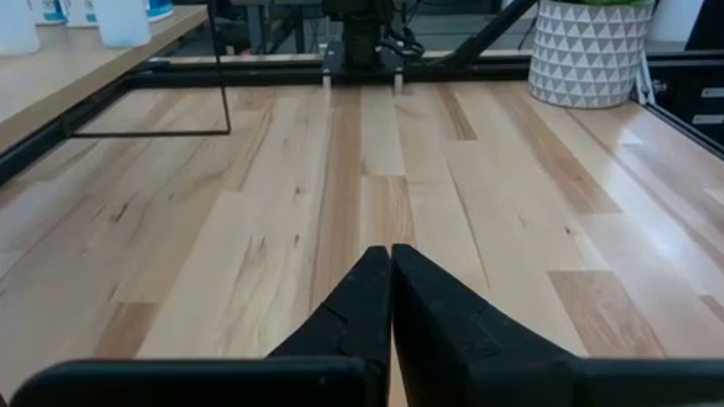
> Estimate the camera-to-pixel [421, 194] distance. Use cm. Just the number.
43.2
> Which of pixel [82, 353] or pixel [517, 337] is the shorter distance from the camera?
pixel [517, 337]
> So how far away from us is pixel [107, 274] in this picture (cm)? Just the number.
34.0
